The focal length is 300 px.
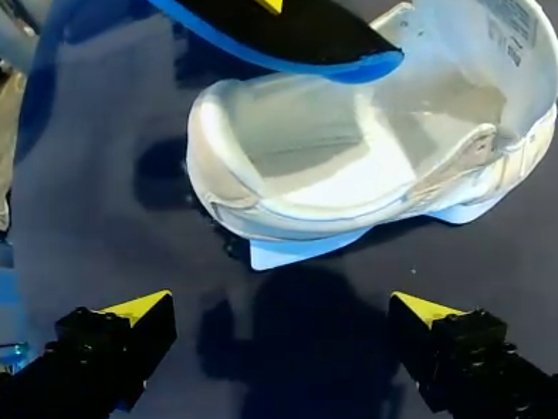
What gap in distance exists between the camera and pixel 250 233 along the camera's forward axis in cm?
13.9

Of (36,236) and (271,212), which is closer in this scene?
(271,212)

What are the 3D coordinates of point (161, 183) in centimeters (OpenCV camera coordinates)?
(-9.3, -1.9, 22.2)

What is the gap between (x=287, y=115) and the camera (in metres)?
0.146

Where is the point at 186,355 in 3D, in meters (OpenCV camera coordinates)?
(-0.067, 0.108, 0.194)

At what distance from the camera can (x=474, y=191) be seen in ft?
0.511

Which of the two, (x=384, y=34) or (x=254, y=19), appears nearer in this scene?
(x=254, y=19)

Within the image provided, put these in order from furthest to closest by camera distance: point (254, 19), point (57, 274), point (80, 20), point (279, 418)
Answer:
1. point (80, 20)
2. point (57, 274)
3. point (279, 418)
4. point (254, 19)

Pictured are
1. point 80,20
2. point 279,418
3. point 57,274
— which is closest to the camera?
point 279,418

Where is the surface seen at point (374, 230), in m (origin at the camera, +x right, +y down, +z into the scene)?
(0.067, 0.016, 0.203)

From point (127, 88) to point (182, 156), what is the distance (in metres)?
0.105

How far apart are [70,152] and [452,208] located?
0.333 meters

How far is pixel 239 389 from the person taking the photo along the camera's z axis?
0.610 ft

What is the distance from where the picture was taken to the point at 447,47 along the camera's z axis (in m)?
0.117

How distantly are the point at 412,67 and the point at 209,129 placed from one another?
0.401ft

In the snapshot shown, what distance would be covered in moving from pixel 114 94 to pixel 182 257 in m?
0.177

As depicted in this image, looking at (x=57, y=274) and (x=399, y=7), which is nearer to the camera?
(x=399, y=7)

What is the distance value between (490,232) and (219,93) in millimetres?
221

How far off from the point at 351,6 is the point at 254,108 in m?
0.218

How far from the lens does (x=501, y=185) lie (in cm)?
15.7

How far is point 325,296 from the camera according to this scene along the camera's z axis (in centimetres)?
19.7

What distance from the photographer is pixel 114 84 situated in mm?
249

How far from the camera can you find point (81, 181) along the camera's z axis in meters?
0.229
